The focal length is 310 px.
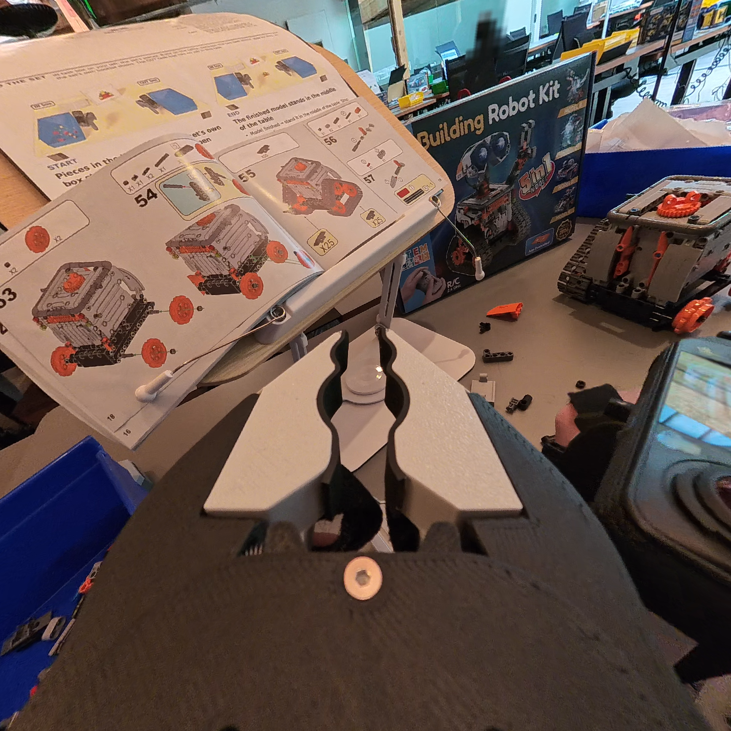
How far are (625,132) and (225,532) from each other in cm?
67.5

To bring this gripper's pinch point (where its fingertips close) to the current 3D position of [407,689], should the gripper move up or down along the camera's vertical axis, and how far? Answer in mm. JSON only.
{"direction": "down", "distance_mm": 56}

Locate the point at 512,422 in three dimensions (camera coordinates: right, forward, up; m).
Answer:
(0.143, 0.299, -0.056)

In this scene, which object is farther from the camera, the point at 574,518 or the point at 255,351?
the point at 255,351

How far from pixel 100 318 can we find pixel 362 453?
23.3cm

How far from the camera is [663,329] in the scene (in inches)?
13.00

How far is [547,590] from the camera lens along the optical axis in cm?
4.8

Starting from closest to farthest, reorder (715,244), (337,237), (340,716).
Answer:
(340,716) → (337,237) → (715,244)

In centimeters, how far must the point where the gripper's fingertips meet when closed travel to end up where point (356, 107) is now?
28.2

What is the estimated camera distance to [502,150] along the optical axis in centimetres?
39.3

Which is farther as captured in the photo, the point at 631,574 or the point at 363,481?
the point at 363,481

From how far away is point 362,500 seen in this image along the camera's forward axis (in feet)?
0.389

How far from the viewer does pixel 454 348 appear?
1.277 ft

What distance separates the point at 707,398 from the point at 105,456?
1.207ft

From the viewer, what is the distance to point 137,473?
1.103ft

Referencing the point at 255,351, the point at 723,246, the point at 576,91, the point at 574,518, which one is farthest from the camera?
the point at 576,91

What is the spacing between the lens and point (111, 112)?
21.7 cm

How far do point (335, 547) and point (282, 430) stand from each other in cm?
13.3

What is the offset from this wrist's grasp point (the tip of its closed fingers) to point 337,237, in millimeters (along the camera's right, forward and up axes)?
(-22, 86, 84)

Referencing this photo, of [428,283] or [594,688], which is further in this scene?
[428,283]

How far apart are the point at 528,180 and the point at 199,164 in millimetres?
422

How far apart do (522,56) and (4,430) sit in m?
5.446

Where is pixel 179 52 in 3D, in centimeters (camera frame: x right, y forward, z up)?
(-15.6, 25.7, 26.2)

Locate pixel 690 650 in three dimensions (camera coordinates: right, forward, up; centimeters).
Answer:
(6.6, 6.2, -5.8)

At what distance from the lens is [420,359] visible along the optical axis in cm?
11.1

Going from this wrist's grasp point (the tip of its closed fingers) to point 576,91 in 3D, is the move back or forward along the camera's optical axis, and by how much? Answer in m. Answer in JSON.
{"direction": "forward", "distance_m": 0.237}

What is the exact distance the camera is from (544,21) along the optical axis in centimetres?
465.0
